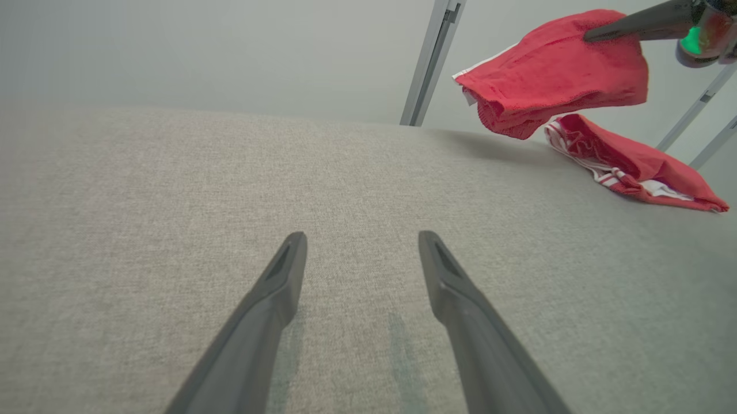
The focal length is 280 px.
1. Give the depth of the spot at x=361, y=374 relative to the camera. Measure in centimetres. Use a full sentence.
The picture puts the spot at x=361, y=374 at a depth of 11.7 centimetres.
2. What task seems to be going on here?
Handling or folding fabric items
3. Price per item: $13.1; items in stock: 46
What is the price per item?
$13.1
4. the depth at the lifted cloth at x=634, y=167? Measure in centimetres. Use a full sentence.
The lifted cloth at x=634, y=167 lies at roughly 31.3 centimetres from the camera.
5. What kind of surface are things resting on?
A grey, fabric-like tabletop
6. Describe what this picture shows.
Two dark gripper fingers reach over a grey fabric-like surface, while another robot gripper at the upper right holds up a red cloth near a second red cloth with white stripes.
